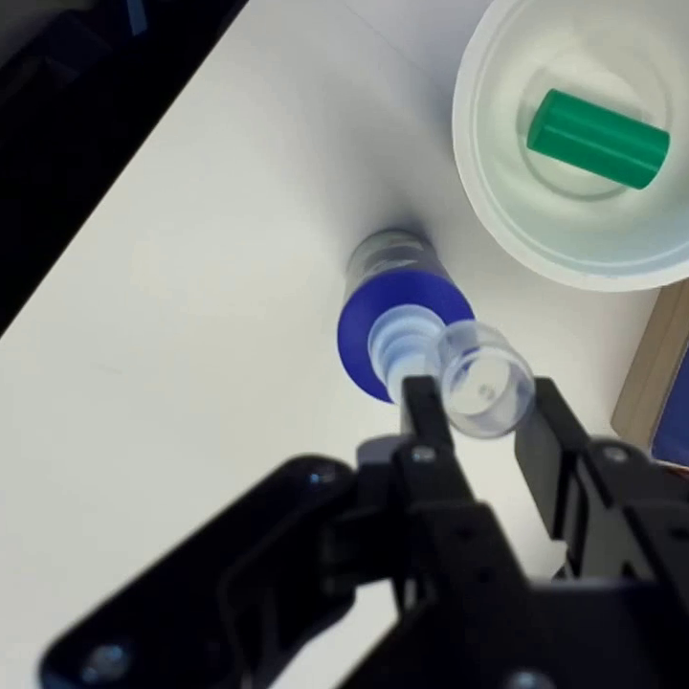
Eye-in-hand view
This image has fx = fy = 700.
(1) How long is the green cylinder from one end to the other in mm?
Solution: 66 mm
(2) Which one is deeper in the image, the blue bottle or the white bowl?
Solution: the white bowl
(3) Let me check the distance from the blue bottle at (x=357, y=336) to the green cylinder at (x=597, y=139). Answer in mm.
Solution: 170 mm
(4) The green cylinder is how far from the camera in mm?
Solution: 338 mm
